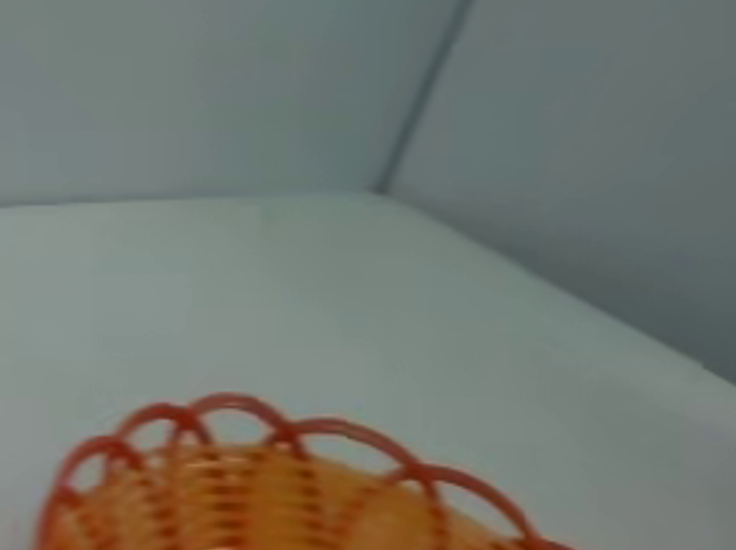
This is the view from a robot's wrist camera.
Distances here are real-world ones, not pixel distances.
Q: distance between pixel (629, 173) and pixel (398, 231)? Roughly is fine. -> 5 inches
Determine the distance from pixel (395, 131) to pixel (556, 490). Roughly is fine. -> 13 inches
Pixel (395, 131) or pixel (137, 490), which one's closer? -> pixel (137, 490)
